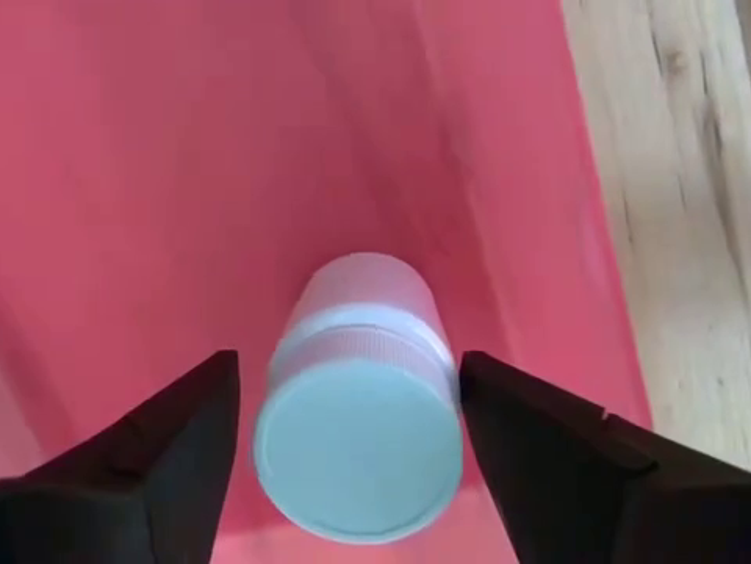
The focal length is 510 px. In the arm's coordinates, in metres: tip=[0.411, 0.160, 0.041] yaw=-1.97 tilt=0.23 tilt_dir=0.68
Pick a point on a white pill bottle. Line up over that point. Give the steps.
White pill bottle: pixel (355, 455)
Spot straight below the gripper: (359, 368)
Gap right in the image ≈ 0.002 m
Gap up in the image ≈ -0.006 m
Image right, in the arm's axes = (cos(yaw), sin(yaw)) = (cos(-1.97), sin(-1.97)) = (-0.389, -0.921)
Image up, in the arm's axes = (-sin(yaw), cos(yaw)) = (0.921, -0.389)
Move = gap right × image right + gap up × image up = 0.002 × (-0.389, -0.921) + (-0.006) × (0.921, -0.389) = (-0.006, 0.000) m
New position = tip + move = (0.411, 0.160) + (-0.006, 0.000) = (0.405, 0.160) m
Distance to move = √((-0.006)² + 0.000²) = 0.006 m
Lined up to begin with (within 0.02 m)? 0.006 < 0.02, so yes
